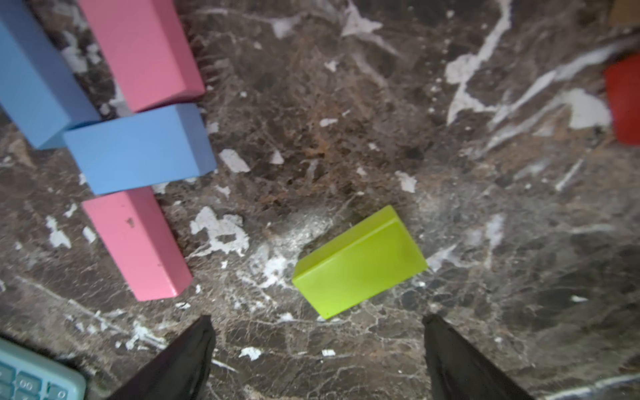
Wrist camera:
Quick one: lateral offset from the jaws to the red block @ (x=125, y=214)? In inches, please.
The horizontal offset in the image from the tool tip to the red block @ (x=125, y=214) is 3.8 inches to the left.

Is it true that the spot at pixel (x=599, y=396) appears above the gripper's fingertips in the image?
No.

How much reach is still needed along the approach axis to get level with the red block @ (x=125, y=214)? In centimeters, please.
The red block @ (x=125, y=214) lies ahead of the gripper tips, along the gripper axis, by 3.4 centimeters.

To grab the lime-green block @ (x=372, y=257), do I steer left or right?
With respect to the fingers, the lime-green block @ (x=372, y=257) is located on the right.

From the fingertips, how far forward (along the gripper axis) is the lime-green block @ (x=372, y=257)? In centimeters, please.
The approach-axis offset between the TCP and the lime-green block @ (x=372, y=257) is 1.9 centimeters.

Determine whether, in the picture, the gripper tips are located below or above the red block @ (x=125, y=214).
In the picture, the gripper tips are below the red block @ (x=125, y=214).

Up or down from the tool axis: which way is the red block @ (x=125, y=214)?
For pointing at the red block @ (x=125, y=214), the required vertical shift in gripper coordinates is up.

